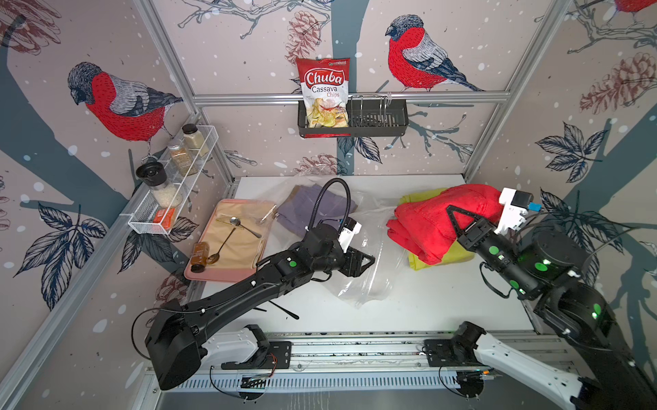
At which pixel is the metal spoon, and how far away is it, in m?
(214, 258), 0.938 m
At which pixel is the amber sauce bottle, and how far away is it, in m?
(201, 254), 0.919 m
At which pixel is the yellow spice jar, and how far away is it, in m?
(193, 139), 0.818 m
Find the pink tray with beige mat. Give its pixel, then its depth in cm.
(234, 233), 102.7 cm
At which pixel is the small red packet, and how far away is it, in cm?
(165, 217), 64.6 cm
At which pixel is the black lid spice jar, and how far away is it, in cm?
(153, 174), 64.6 cm
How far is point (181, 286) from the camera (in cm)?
89.2
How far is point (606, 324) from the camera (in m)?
0.385
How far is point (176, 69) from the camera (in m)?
0.842
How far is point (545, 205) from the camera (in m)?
0.816
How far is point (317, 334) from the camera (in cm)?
81.1
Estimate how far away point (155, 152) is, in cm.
79.3
